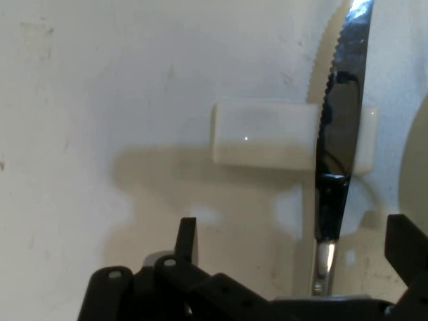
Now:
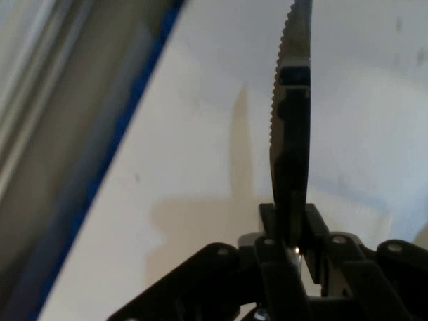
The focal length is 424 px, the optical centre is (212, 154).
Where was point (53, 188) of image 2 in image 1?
out of view
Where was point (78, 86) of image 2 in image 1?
out of view
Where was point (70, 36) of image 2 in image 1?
out of view
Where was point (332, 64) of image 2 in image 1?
out of view
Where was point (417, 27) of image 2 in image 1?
out of view
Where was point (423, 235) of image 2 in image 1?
[420, 125]
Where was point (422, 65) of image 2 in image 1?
out of view
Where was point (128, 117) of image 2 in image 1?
out of view
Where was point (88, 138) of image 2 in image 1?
out of view
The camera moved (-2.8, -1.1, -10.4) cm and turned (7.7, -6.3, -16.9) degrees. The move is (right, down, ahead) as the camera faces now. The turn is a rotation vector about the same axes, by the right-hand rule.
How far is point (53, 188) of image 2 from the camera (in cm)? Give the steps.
Match in image 1: out of view, so can't triangulate
Depth ≈ 37.4 cm
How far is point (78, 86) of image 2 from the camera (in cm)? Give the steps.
Match in image 1: out of view, so can't triangulate
Depth ≈ 37.9 cm
